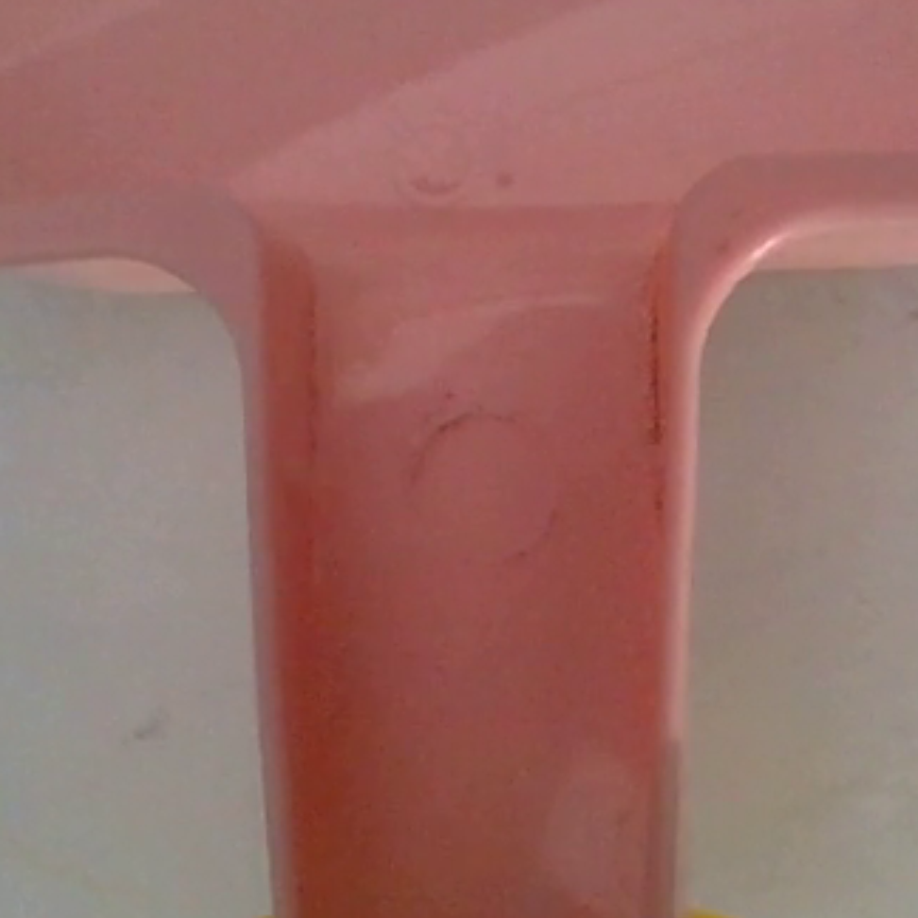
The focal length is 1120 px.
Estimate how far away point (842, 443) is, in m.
0.107
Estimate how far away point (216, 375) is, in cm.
11.3
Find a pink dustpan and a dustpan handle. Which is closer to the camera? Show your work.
Pink dustpan: at (463, 134), depth ≈ 10.2 cm
Dustpan handle: at (468, 466), depth ≈ 7.2 cm
Compare the depths: 7.2 < 10.2
Closer to the camera: dustpan handle
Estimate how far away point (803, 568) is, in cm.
11.0
